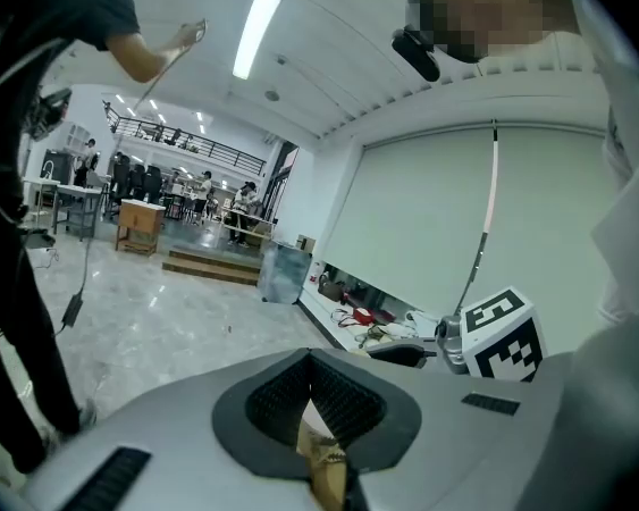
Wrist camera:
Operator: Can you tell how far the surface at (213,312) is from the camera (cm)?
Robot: around 144.0 cm
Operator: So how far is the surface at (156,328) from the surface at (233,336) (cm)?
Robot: around 62.2 cm
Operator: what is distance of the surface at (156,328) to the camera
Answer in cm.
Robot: around 89.5 cm
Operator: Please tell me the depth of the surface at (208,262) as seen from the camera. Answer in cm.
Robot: around 232.5 cm
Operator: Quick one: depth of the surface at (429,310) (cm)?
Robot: around 126.6 cm
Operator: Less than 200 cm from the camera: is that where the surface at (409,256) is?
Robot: yes
